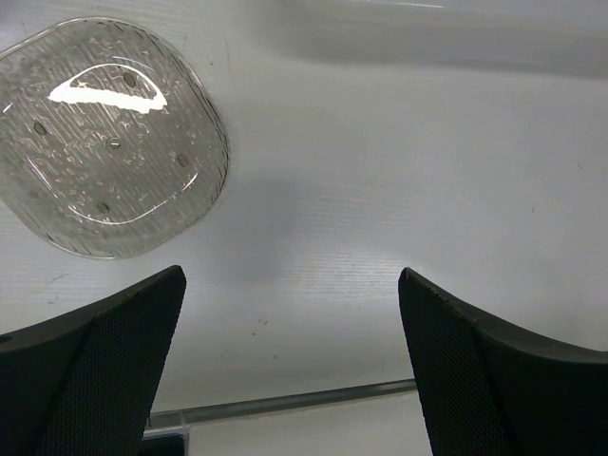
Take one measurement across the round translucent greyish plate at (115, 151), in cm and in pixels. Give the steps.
Real span ≈ 16.1 cm
Edge pixels: (114, 20), (114, 256)
Span in pixels = 256 - 20 = 236 px
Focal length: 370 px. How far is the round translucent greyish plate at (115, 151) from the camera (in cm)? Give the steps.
Depth = focal length · real span / span in pixels = 370 · 16.1 / 236 = 25.2 cm
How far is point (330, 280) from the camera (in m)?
0.342
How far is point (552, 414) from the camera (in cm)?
5.7
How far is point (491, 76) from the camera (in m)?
0.337
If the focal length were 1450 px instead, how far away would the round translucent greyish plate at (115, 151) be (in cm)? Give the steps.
Depth = focal length · real span / span in pixels = 1450 · 16.1 / 236 = 98.9 cm
